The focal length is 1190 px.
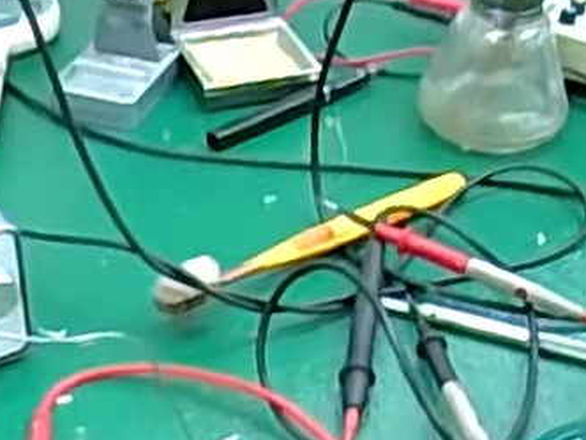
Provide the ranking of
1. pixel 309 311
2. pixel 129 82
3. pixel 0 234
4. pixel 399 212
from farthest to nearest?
pixel 129 82, pixel 399 212, pixel 309 311, pixel 0 234

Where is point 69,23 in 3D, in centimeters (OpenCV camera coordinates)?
(-13.5, -11.8, 73.3)

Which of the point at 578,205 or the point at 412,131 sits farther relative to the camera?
the point at 412,131

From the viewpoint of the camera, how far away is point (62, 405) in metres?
0.471

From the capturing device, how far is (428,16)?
2.416 feet

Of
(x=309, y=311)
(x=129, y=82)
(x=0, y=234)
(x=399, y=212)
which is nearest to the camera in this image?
(x=0, y=234)

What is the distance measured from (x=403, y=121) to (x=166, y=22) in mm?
152

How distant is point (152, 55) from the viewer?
67.3 centimetres

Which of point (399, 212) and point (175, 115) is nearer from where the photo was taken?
point (399, 212)

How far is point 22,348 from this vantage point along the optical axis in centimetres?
49.2

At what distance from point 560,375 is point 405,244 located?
92mm

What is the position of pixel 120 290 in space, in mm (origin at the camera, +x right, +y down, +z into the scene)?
(-77, 32, 541)

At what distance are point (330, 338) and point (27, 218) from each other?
0.173 m

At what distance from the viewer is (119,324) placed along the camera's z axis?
52.1 centimetres

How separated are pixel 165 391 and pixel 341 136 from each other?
21.4 cm

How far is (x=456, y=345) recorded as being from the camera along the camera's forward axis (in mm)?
499

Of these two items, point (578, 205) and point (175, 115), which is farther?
point (175, 115)

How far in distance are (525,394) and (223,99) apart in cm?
26.3

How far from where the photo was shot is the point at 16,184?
1.979 ft

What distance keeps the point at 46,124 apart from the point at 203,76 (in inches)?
3.57

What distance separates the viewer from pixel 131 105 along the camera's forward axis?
2.121 feet

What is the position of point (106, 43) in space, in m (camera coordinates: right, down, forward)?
(-0.103, -0.098, 0.674)

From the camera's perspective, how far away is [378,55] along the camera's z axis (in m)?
0.719
